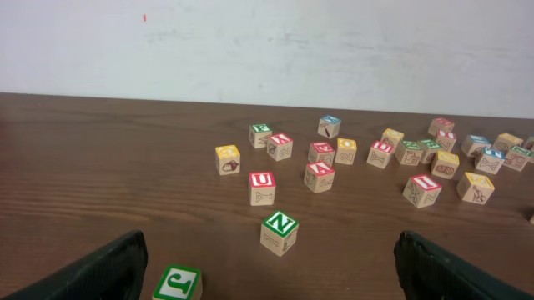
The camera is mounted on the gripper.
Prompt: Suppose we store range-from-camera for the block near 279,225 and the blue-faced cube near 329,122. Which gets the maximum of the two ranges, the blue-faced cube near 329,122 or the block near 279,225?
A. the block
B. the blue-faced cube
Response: B.

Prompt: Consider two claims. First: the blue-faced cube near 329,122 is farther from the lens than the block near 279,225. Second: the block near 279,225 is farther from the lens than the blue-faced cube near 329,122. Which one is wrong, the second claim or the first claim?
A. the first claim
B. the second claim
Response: B.

